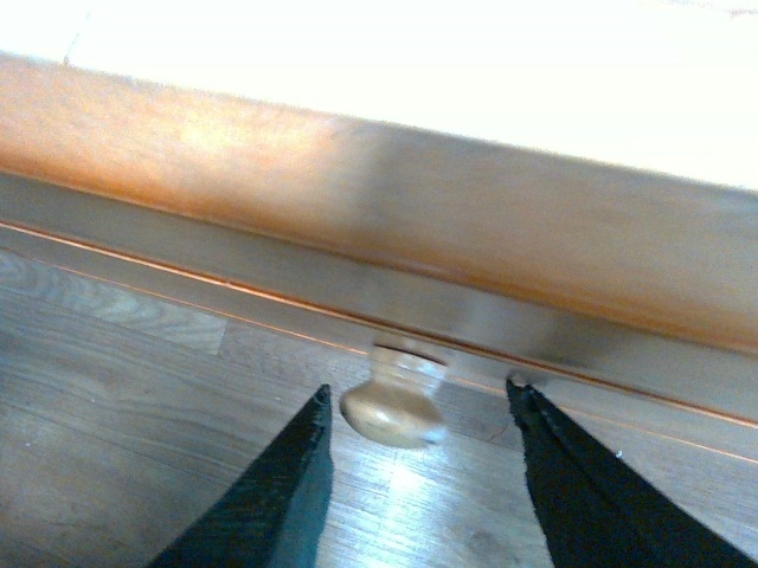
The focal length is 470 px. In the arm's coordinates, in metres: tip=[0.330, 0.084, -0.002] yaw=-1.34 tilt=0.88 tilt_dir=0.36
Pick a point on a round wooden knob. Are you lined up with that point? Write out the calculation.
Round wooden knob: at (393, 410)
Where the gripper would land, going straight down: (417, 397)
Error right in the image ≈ -0.005 m
Error up in the image ≈ -0.002 m
Image right, in the arm's axes = (cos(yaw), sin(yaw)) = (cos(-1.34), sin(-1.34)) = (0.229, -0.973)
Image up, in the arm's axes = (-sin(yaw), cos(yaw)) = (0.973, 0.229)
Move = error right × image right + error up × image up = -0.005 × (0.229, -0.973) + (-0.002) × (0.973, 0.229) = (-0.003, 0.004) m
Goal = tip + move = (0.330, 0.084) + (-0.003, 0.004) = (0.327, 0.088) m
Length of the move = √((-0.003)² + 0.004²) = 0.005 m
Lined up (within 0.02 m)? 0.005 < 0.02, so yes
